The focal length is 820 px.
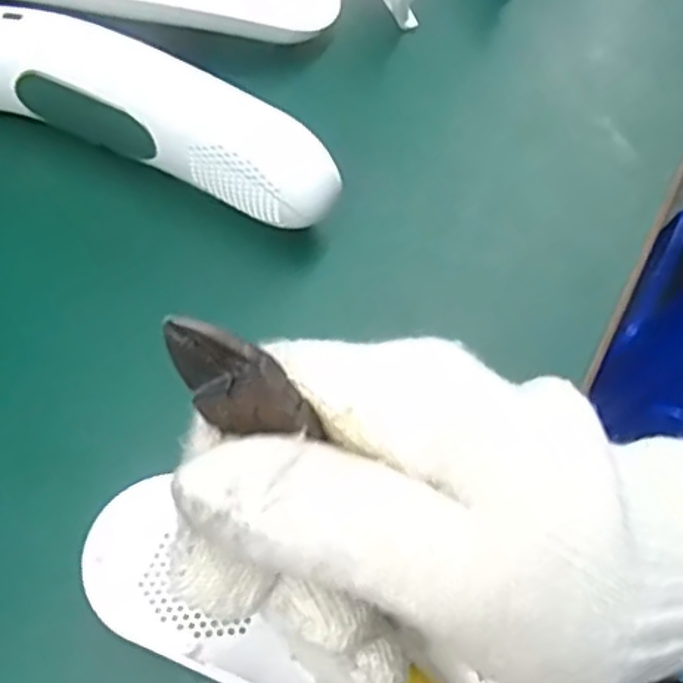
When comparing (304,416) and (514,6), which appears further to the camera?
(514,6)

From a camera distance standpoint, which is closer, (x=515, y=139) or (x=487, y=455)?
(x=487, y=455)

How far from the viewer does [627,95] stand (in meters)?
0.370

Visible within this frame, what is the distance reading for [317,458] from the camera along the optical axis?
0.571 feet

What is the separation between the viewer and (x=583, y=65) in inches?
14.94

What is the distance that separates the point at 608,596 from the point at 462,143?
0.736ft

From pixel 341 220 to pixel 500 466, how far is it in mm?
177

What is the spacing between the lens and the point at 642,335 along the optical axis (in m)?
1.019

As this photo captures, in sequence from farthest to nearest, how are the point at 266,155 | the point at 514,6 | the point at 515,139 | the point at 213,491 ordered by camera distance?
the point at 514,6 → the point at 515,139 → the point at 266,155 → the point at 213,491

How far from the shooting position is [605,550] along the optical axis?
169 millimetres

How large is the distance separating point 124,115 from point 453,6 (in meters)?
0.174

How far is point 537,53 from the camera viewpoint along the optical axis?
38.2cm

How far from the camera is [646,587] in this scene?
175 millimetres

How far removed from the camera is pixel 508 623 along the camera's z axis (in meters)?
0.164

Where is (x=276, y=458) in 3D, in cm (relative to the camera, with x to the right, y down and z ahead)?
(-1.4, 2.4, 17.1)

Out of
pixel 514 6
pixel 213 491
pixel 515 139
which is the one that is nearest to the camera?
pixel 213 491

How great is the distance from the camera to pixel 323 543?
167 millimetres

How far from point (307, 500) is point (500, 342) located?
0.164m

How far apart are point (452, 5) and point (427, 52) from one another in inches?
1.25

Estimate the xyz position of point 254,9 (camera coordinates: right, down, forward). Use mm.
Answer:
(-38, -143, 357)

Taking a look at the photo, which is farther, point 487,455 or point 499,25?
point 499,25

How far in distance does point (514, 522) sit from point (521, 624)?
20mm

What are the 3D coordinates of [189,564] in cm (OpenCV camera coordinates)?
(-3.3, 4.9, 18.0)
